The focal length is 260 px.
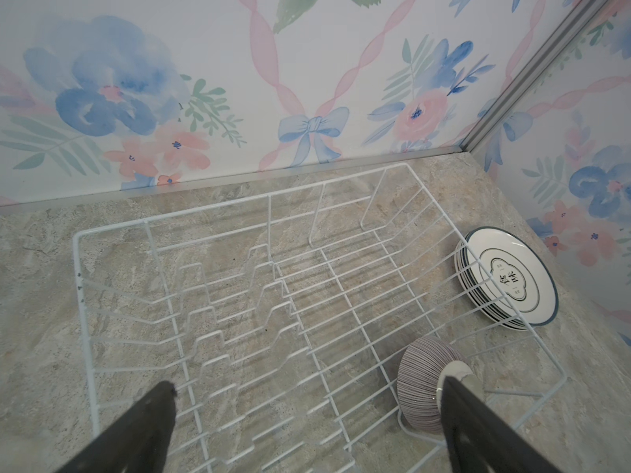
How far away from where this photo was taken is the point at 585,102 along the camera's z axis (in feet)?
1.88

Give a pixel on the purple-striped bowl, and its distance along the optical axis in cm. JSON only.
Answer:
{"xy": [422, 393], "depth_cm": 31.5}

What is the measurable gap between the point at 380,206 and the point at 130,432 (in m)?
0.52

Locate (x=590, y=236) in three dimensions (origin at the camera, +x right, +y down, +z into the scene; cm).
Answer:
(59.1, 0.1, 60.2)

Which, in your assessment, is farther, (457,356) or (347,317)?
(347,317)

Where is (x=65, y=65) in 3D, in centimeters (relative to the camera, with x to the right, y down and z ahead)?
(-27.3, -17.4, 27.9)

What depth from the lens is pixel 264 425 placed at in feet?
1.00

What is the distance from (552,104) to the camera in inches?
24.30

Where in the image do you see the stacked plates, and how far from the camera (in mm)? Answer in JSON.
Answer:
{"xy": [512, 282], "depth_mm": 497}

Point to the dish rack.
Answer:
[114, 233]

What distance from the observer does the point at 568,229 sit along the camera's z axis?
633mm

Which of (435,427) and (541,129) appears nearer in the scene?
(435,427)

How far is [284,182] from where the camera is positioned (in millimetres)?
505

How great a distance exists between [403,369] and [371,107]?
0.44m

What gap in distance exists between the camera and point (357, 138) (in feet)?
1.91

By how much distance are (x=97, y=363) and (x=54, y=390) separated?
0.04m

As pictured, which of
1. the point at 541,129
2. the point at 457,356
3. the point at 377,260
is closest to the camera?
the point at 457,356

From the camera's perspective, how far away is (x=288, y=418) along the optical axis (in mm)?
315

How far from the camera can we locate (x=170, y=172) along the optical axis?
439 mm

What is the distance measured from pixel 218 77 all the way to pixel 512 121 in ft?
2.31
